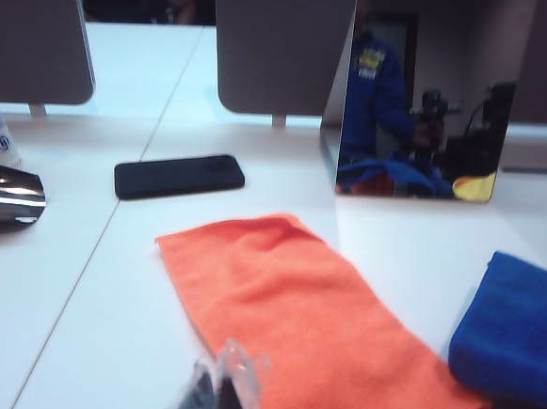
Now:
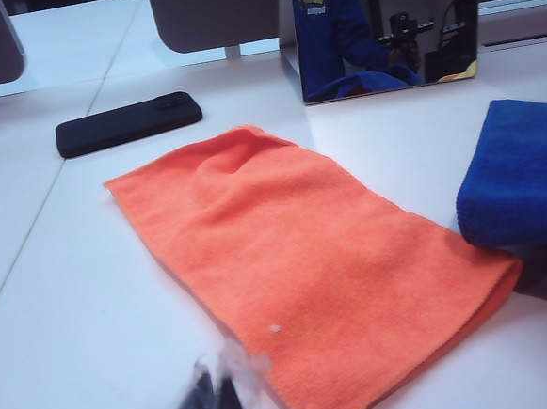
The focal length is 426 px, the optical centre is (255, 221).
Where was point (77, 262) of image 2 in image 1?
[124, 310]
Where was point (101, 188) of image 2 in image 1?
[150, 240]
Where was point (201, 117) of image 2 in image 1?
[242, 185]
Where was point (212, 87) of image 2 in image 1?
[255, 153]
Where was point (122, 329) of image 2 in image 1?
[158, 385]
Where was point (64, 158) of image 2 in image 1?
[119, 198]
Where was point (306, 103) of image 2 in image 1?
[337, 193]
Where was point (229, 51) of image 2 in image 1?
[276, 119]
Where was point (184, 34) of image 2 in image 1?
[241, 95]
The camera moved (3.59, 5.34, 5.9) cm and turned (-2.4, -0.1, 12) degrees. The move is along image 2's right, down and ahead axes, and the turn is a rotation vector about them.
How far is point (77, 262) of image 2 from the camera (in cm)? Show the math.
Match in image 1: (124, 310)
Lens distortion: small
With the camera's turn undone = (124, 310) rotated by (2.4, 0.1, -12) degrees = (145, 316)
Disparity in x = 145 - 77 = 68 px
Pixels from centre = 145 - 255 = -110 px
Depth = (focal length * move right - pixels from centre * move ahead) / disparity = (426 * 3.59 - (-110) * 5.9) / 68 = (1529.34 - (-649)) / 68 = 2178.34 / 68 = 32.0 cm
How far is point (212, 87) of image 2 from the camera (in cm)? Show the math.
Match in image 1: (255, 153)
Lens distortion: small
With the camera's turn undone = (255, 153) rotated by (2.4, 0.1, -12) degrees = (240, 136)
Disparity in y = 136 - 87 = 49 px
Pixels from centre = 136 - 221 = -85 px
Depth = (focal length * move down - pixels from centre * move ahead) / disparity = (426 * 5.34 - (-85) * 5.9) / 49 = (2274.84 - (-501.5)) / 49 = 2776.34 / 49 = 56.7 cm
